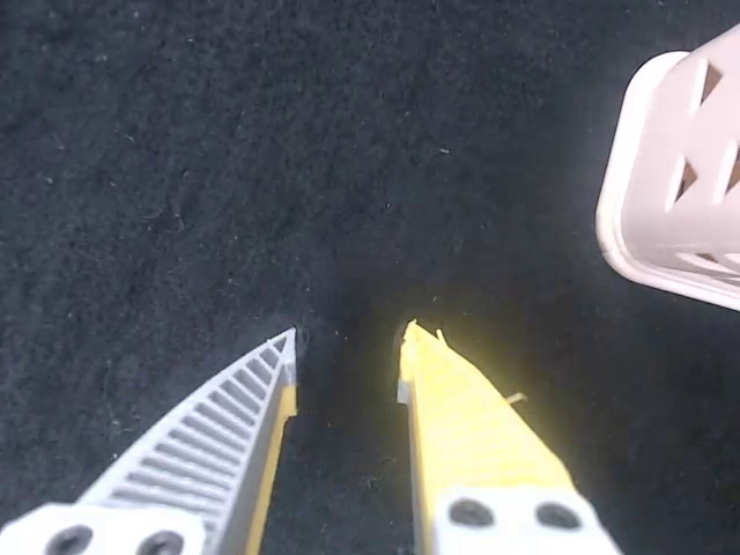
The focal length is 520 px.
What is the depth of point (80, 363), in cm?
14.0
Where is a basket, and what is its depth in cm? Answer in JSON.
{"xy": [671, 174], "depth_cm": 13.8}
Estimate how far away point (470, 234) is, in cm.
15.6
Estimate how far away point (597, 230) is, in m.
0.161
